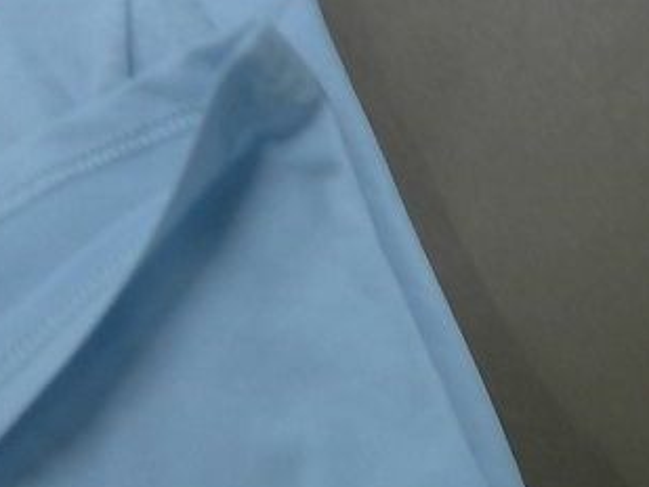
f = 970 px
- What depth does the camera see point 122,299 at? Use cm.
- 26.1 centimetres
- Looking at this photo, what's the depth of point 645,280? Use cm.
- 22.1 centimetres
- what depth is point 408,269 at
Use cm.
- 23.8 centimetres
